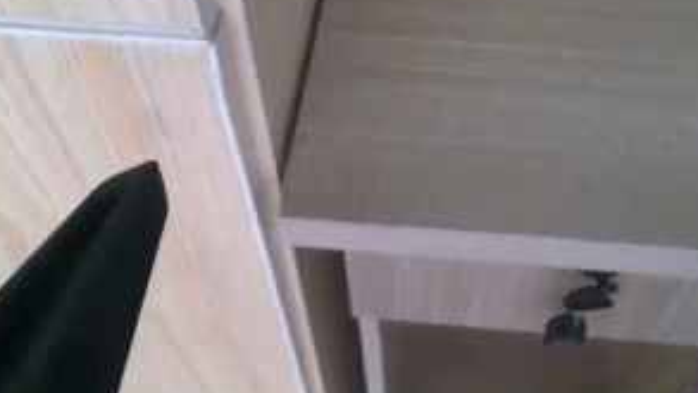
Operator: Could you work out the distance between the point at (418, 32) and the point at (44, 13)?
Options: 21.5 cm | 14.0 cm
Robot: 21.5 cm
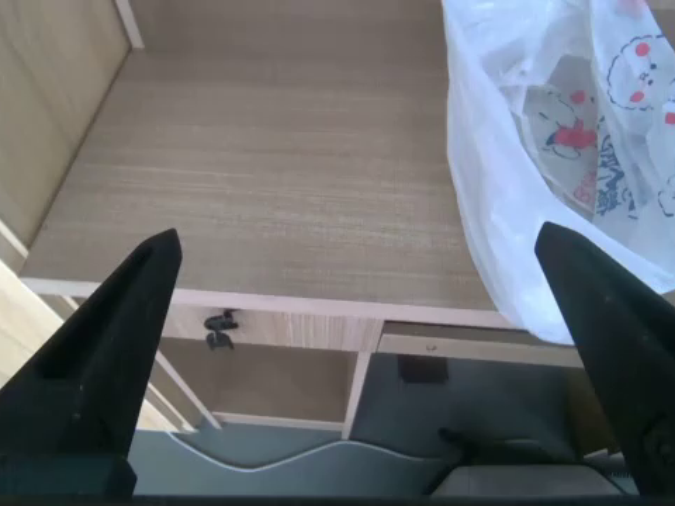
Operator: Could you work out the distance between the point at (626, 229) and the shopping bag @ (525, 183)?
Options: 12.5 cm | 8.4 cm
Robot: 12.5 cm
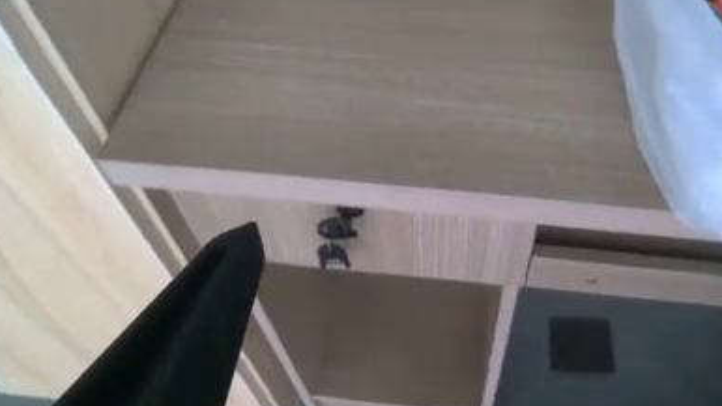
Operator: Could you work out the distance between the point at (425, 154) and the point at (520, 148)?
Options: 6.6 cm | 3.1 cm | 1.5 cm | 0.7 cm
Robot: 6.6 cm
